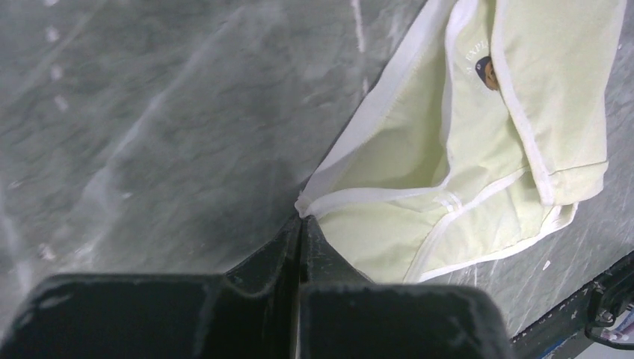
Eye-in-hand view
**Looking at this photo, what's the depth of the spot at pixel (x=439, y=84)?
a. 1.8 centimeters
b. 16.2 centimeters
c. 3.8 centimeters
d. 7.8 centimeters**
b. 16.2 centimeters

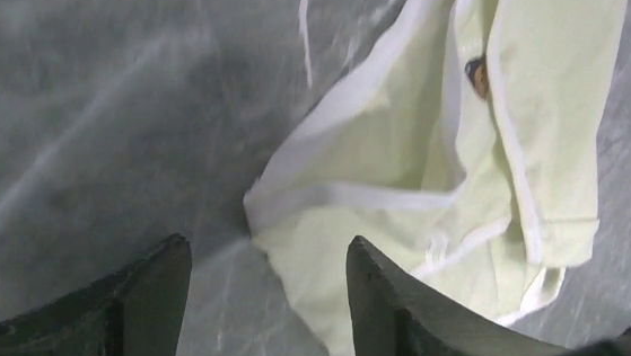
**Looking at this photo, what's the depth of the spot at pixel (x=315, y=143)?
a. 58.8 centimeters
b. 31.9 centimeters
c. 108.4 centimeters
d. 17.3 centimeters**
d. 17.3 centimeters

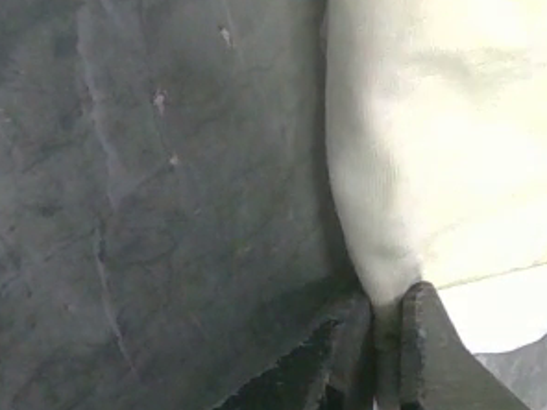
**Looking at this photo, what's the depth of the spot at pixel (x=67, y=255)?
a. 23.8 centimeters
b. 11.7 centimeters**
b. 11.7 centimeters

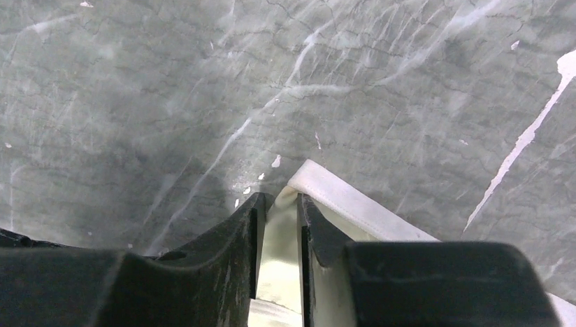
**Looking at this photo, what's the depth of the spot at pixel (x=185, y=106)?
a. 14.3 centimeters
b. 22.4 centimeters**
a. 14.3 centimeters

